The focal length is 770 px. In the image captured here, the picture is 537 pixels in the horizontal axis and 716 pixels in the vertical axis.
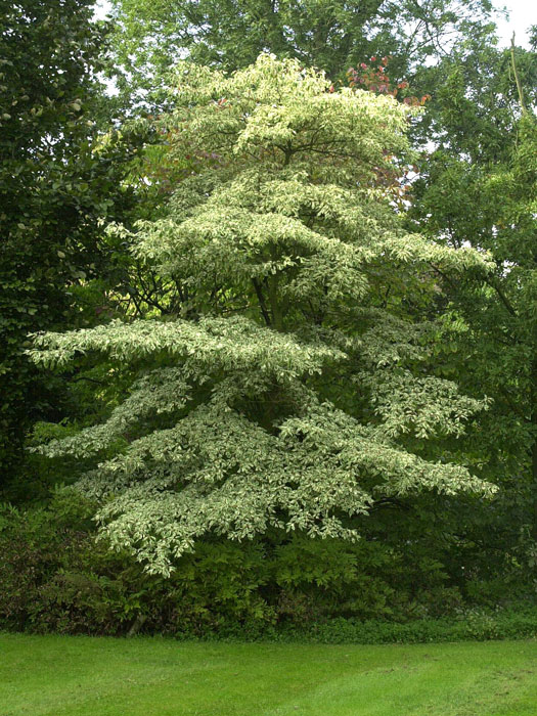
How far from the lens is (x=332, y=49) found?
19672mm

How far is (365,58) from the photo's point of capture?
63.7 ft

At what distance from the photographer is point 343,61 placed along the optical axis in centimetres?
1955

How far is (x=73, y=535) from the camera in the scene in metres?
8.89

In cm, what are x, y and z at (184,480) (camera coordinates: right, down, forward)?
(-95, 139, 873)

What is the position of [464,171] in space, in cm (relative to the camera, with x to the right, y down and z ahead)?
(256, -244, 1003)

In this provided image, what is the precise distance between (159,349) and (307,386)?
2.21 m

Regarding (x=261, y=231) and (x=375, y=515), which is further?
(x=375, y=515)

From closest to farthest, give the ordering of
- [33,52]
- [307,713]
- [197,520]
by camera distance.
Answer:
[307,713], [197,520], [33,52]

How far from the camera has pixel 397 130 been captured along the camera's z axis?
31.4 feet

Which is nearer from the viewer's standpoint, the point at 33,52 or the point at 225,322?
the point at 225,322

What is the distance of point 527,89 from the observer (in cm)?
1091

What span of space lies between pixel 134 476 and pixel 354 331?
333cm

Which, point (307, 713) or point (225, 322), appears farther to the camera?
point (225, 322)

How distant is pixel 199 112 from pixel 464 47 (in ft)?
25.4

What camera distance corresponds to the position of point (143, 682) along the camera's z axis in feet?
22.0

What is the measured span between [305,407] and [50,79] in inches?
252

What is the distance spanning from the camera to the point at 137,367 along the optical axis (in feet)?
33.9

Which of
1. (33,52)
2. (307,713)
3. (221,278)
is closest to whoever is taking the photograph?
(307,713)

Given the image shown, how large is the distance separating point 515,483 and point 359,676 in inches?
170

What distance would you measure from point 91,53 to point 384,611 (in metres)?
8.74

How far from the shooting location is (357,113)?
345 inches

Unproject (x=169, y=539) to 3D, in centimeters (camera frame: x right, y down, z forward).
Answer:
(-96, 176, 744)
